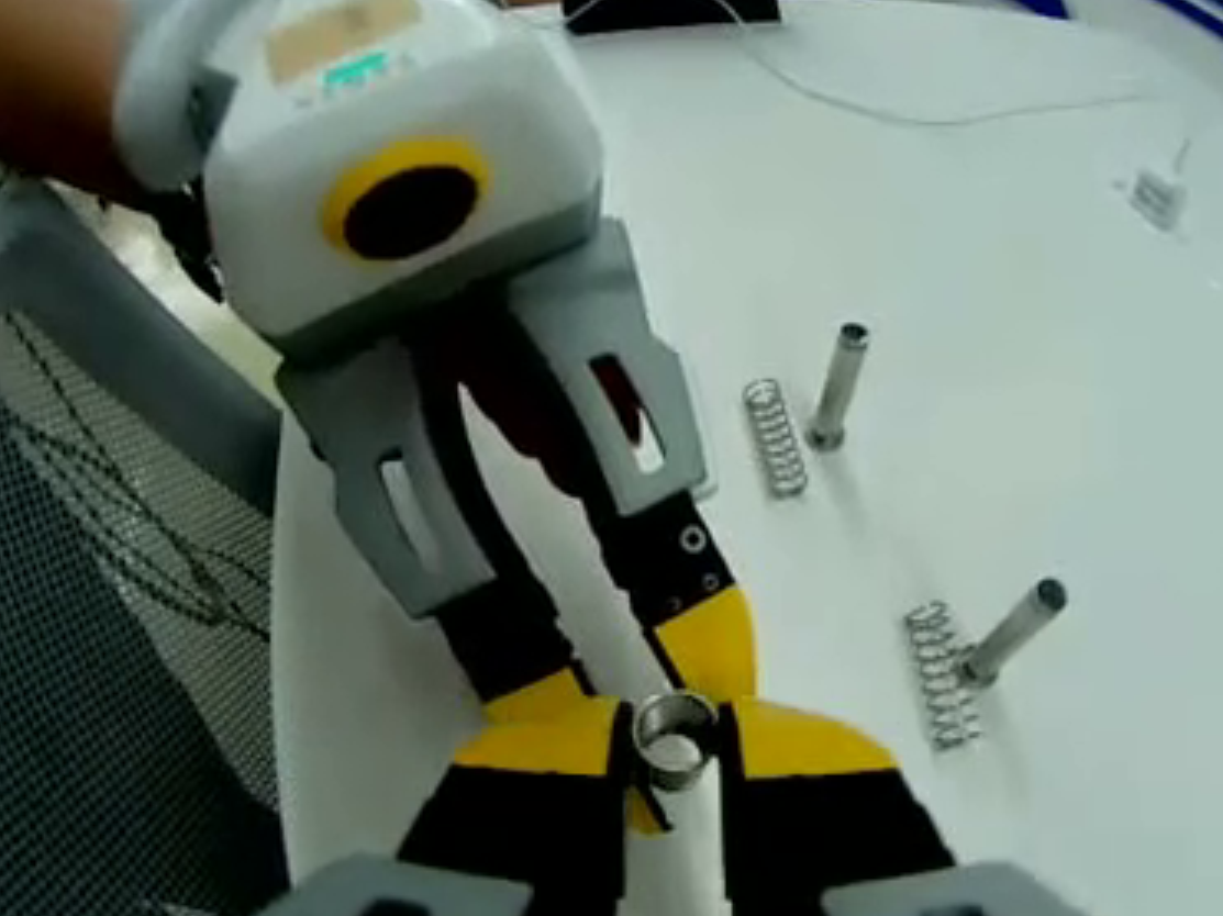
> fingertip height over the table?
9 cm
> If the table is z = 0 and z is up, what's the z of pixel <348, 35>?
19 cm
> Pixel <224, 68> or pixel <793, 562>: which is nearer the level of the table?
pixel <793, 562>
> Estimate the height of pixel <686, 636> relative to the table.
8 cm
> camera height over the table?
22 cm
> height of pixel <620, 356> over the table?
12 cm
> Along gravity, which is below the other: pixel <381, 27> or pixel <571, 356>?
pixel <571, 356>
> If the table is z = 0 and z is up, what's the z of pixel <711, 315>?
0 cm
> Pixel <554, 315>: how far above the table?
12 cm
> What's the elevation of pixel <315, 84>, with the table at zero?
19 cm
